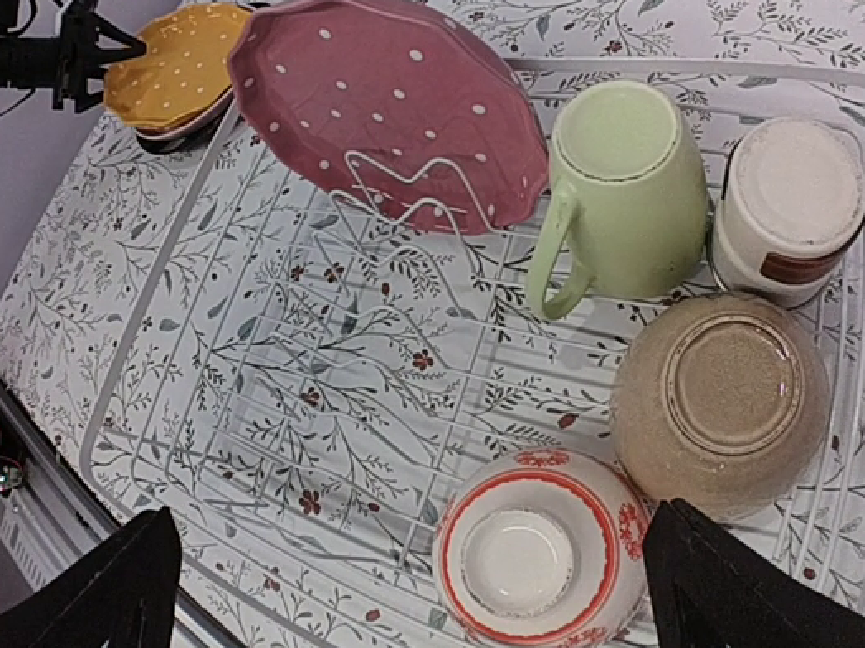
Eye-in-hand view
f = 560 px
Query: The white dish rack located at (x=348, y=359) stays where it is. Does the tan bowl located at (x=723, y=395) need to be moved left or right to reach it?
Result: left
Query: Is the tan bowl located at (x=723, y=395) farther from or closer to the camera than the white dish rack located at (x=348, y=359)? State which.
Result: closer
